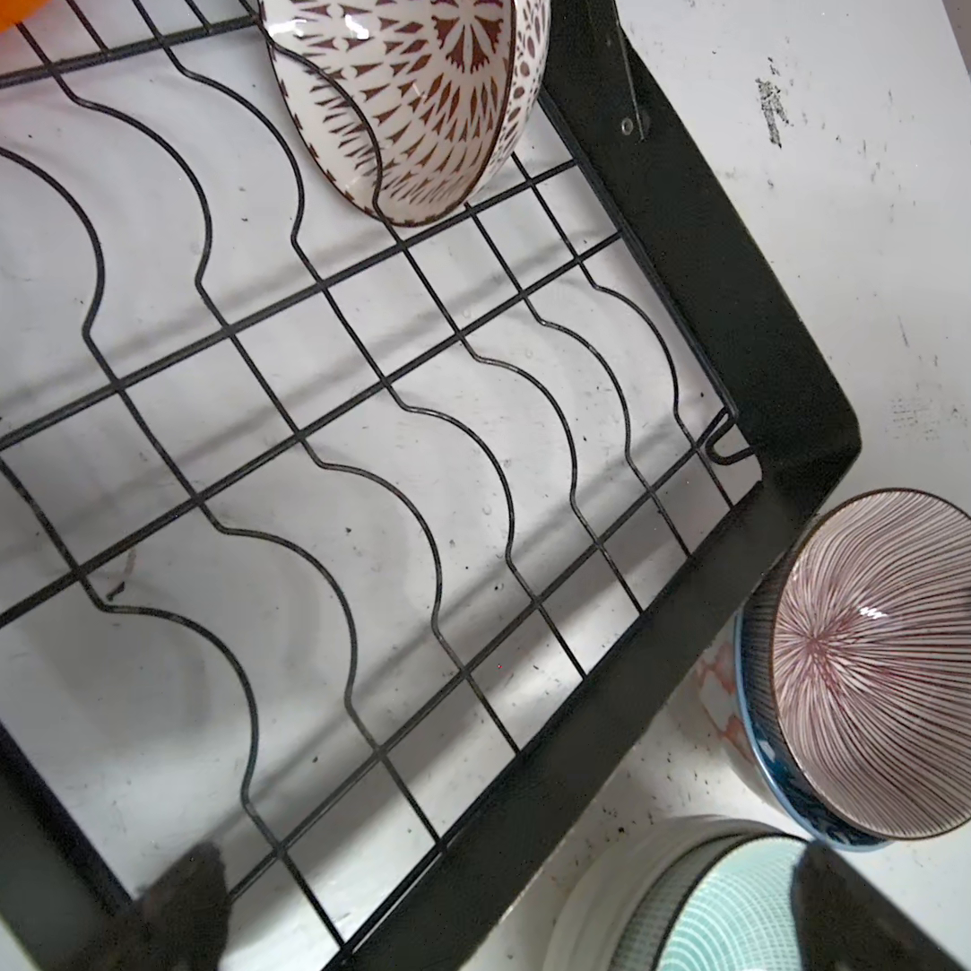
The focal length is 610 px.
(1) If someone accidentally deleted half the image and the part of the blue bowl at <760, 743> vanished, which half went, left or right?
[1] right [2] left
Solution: 1
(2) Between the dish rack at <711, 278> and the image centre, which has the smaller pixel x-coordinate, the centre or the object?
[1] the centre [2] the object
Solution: 1
